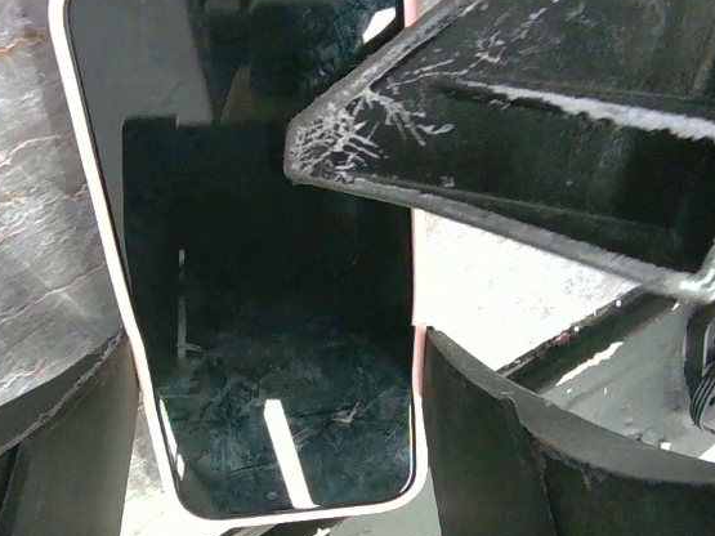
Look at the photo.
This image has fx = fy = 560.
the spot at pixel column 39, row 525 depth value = 7.5 centimeters
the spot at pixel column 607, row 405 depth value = 28.5 centimeters
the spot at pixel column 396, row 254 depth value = 13.9 centimeters
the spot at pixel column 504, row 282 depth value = 22.4 centimeters
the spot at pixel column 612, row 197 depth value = 9.7 centimeters
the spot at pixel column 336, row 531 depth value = 20.6 centimeters
